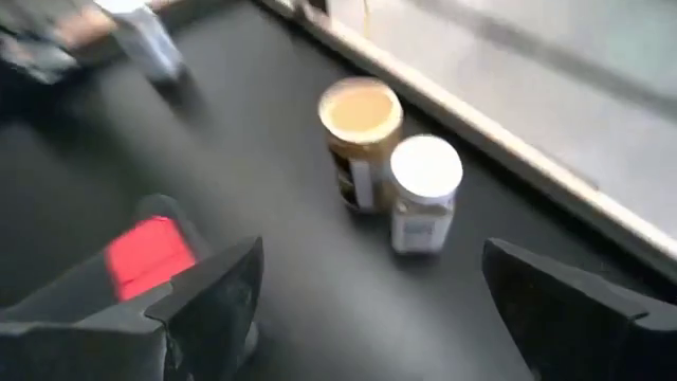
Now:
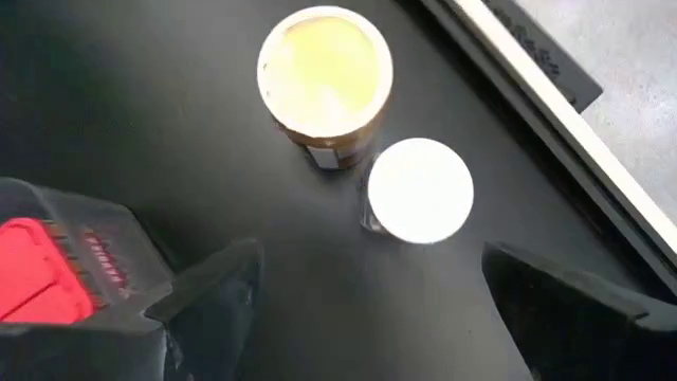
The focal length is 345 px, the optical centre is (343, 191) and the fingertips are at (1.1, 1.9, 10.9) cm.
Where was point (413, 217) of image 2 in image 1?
[422, 178]
